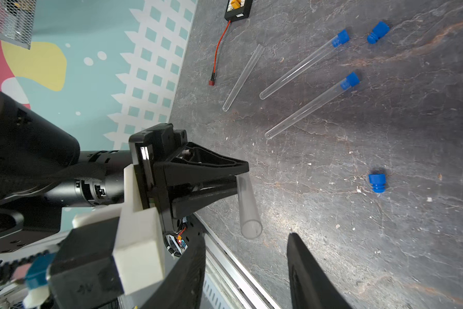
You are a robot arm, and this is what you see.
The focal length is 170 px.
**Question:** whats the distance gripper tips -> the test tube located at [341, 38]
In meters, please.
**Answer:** 0.298 m

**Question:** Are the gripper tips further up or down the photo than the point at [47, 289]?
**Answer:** Up

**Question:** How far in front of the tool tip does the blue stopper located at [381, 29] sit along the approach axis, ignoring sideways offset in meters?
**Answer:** 0.205 m

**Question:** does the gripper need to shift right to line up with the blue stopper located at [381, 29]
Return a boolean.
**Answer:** True

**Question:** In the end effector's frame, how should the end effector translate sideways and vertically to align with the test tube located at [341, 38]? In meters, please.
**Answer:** Right: 0.142 m; up: 0.112 m

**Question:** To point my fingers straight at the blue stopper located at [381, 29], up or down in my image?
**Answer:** Up

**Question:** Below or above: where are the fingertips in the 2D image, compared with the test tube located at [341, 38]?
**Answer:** Below

